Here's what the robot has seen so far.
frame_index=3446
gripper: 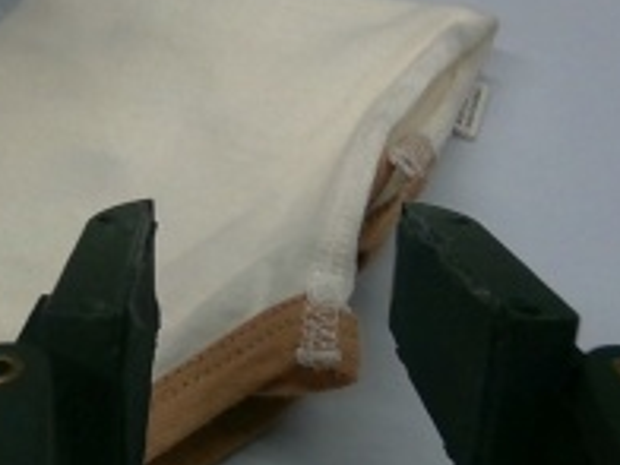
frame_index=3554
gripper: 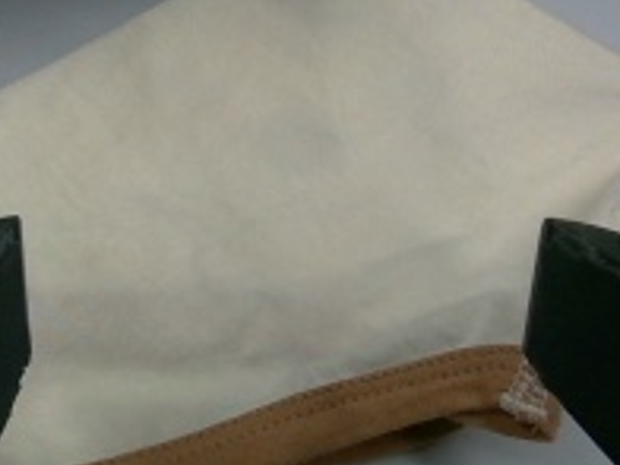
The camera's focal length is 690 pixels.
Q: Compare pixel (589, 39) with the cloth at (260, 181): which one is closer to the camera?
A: cloth at (260, 181)
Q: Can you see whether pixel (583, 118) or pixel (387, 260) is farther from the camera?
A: pixel (583, 118)
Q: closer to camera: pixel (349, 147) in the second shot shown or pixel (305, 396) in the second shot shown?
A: pixel (305, 396) in the second shot shown
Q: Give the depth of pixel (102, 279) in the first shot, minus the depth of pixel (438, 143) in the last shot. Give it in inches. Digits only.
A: -4.7
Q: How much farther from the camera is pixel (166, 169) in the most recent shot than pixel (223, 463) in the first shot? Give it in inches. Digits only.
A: 1.4
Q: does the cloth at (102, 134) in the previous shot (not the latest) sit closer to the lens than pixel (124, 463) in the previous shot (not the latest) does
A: No
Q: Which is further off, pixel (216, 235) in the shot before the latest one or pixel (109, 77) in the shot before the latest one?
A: pixel (109, 77) in the shot before the latest one
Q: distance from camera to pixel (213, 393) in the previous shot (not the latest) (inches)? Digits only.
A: 5.0
